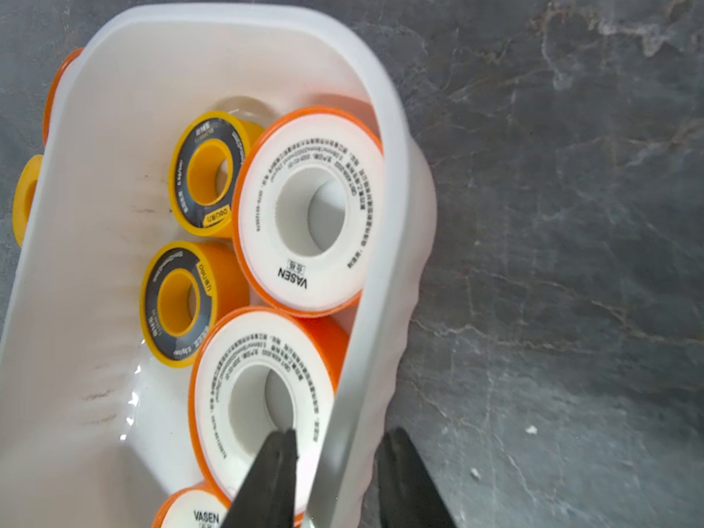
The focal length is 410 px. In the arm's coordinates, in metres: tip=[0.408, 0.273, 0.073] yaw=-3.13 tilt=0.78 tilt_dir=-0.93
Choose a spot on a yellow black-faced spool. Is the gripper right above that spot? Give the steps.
Yellow black-faced spool: at (195, 282)
Where the gripper would land: (337, 449)
Error right in the image ≈ -0.099 m
Error up in the image ≈ 0.034 m
Image right, in the arm's axes = (cos(yaw), sin(yaw)) = (cos(-3.13), sin(-3.13)) = (-1.000, -0.012)
Image up, in the arm's axes = (-sin(yaw), cos(yaw)) = (0.012, -1.000)
Move = error right × image right + error up × image up = -0.099 × (-1.000, -0.012) + 0.034 × (0.012, -1.000) = (0.099, -0.033) m
New position = tip + move = (0.408, 0.273) + (0.099, -0.033) = (0.507, 0.240) m
Length of the move = √(0.099² + (-0.033)²) = 0.104 m
Lined up (within 0.02 m)? 0.104 ≥ 0.02, so no
